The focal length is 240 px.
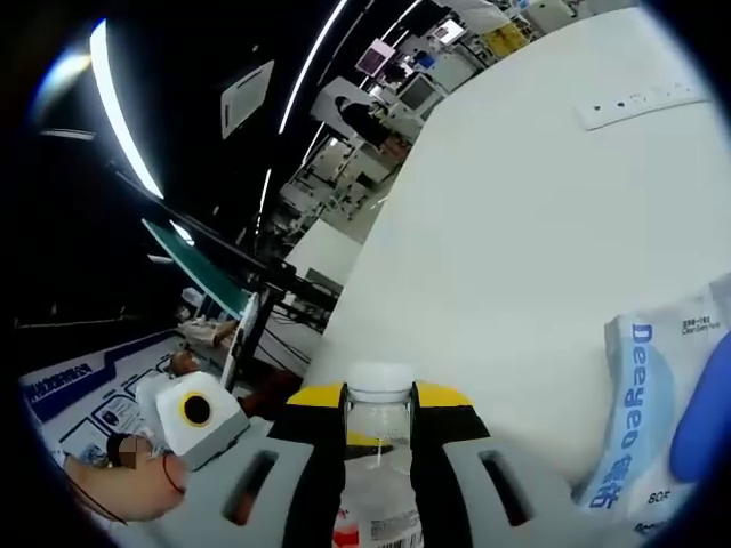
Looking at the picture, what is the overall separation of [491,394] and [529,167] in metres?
0.226

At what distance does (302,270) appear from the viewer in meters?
1.792

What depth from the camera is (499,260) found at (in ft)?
0.622

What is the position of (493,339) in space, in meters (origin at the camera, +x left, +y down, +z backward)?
(-0.086, 0.046, -0.158)

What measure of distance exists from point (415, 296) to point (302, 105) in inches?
229.38

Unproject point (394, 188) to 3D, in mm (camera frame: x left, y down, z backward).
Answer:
(-43, -215, -558)

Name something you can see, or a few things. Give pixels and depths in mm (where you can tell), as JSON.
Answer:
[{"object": "white power strip", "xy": [637, 103]}, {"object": "blue-and-white wipes packet", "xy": [663, 400]}, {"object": "white cap", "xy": [379, 381], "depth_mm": 105}]

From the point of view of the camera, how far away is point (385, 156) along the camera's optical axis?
3537 mm

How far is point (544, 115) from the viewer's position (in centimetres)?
20.4

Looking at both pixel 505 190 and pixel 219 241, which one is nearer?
pixel 505 190

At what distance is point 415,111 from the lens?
2169mm

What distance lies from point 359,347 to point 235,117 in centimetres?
345.9

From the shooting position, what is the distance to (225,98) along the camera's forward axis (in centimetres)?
173.6

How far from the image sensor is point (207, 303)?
3.681m

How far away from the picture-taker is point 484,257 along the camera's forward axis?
0.208 m

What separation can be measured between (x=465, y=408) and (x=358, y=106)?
346.4 cm

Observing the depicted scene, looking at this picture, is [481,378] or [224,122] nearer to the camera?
[481,378]

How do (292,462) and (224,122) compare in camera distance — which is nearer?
(292,462)
